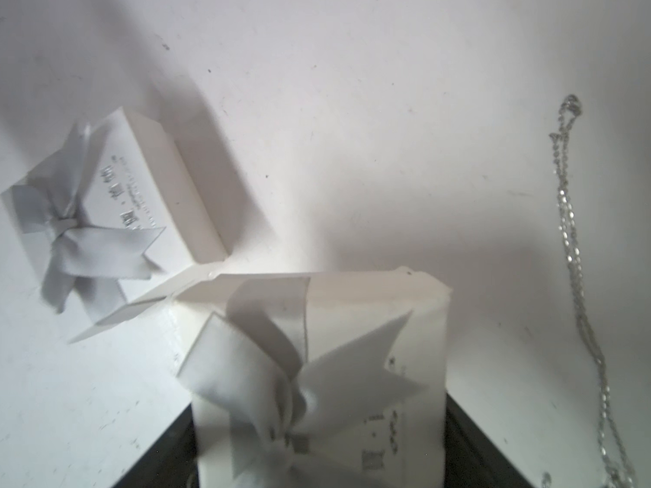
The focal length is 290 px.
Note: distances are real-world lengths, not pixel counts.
The distance separating the spot at (355, 133) and the spot at (635, 165) is roughly 128 mm.
From the lens, the spot at (355, 133) is about 147 mm away.
Between the spot at (635, 165) and the spot at (192, 8), the one lying at greater depth is the spot at (192, 8).
The depth at the spot at (454, 448) is 79 mm.
Comparing how far the spot at (153, 474) and the spot at (63, 430) are from the camera, the nearer is the spot at (153, 474).
The real-world distance between the spot at (153, 474) and the spot at (192, 8) is approximately 194 mm.
